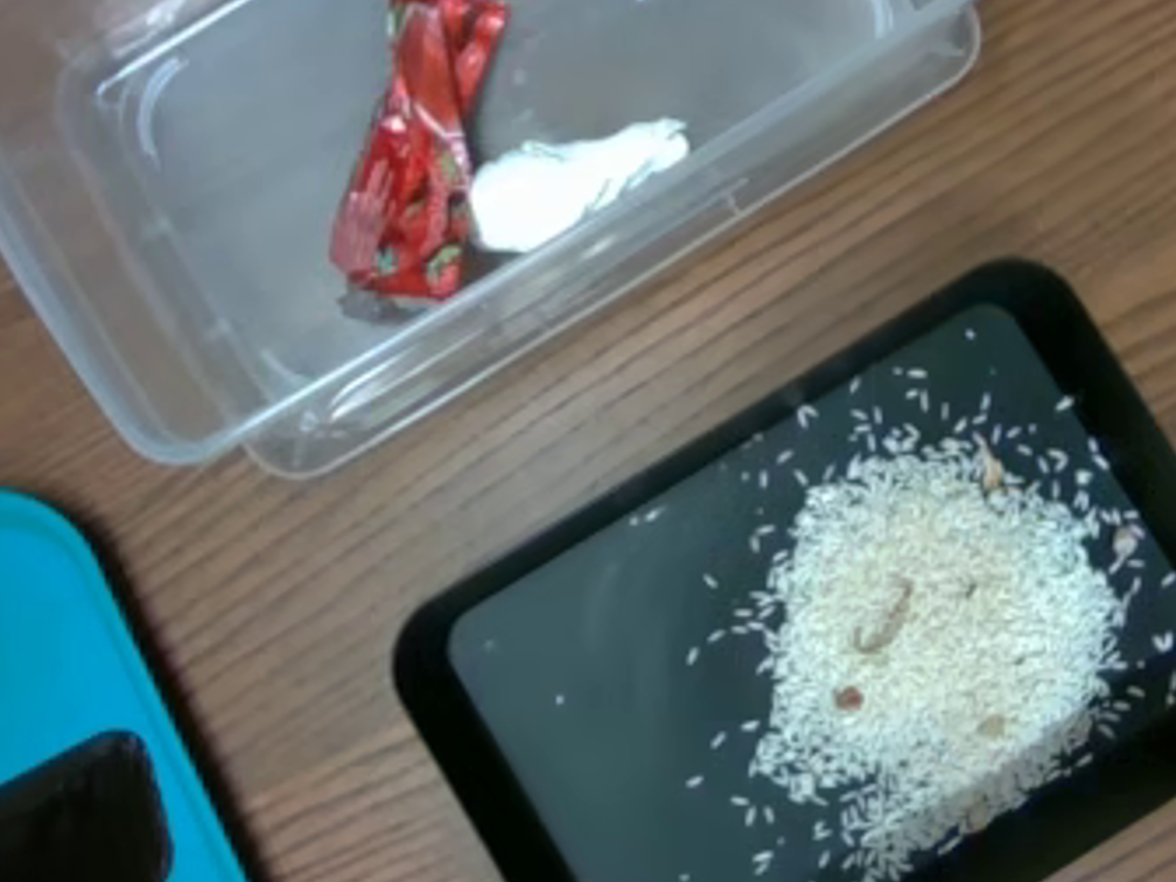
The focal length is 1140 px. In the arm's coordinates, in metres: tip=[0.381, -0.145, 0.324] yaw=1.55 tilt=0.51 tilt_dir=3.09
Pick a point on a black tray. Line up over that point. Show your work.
Black tray: at (572, 715)
Spot straight below the gripper: (686, 549)
Offset right in the image ≈ -0.042 m
Offset up in the image ≈ -0.062 m
Image right, in the arm's axes = (cos(yaw), sin(yaw)) = (cos(1.55), sin(1.55)) = (0.021, 1.000)
Image up, in the arm's axes = (-sin(yaw), cos(yaw)) = (-1.000, 0.021)
Move = offset right × image right + offset up × image up = -0.042 × (0.021, 1.000) + (-0.062) × (-1.000, 0.021) = (0.061, -0.043) m
Goal = tip + move = (0.381, -0.145) + (0.061, -0.043) = (0.442, -0.188) m
Length of the move = √(0.061² + (-0.043)²) = 0.075 m
Lined up to begin with (within 0.02 m)? 0.075 ≥ 0.02, so no
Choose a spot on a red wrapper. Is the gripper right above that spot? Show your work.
Red wrapper: at (400, 229)
Spot straight below the gripper: (686, 549)
Offset right in the image ≈ -0.100 m
Offset up in the image ≈ 0.113 m
Image right, in the arm's axes = (cos(yaw), sin(yaw)) = (cos(1.55), sin(1.55)) = (0.021, 1.000)
Image up, in the arm's axes = (-sin(yaw), cos(yaw)) = (-1.000, 0.021)
Move = offset right × image right + offset up × image up = -0.100 × (0.021, 1.000) + 0.113 × (-1.000, 0.021) = (-0.115, -0.098) m
Goal = tip + move = (0.381, -0.145) + (-0.115, -0.098) = (0.266, -0.243) m
Length of the move = √((-0.115)² + (-0.098)²) = 0.151 m
Lined up (within 0.02 m)? 0.151 ≥ 0.02, so no
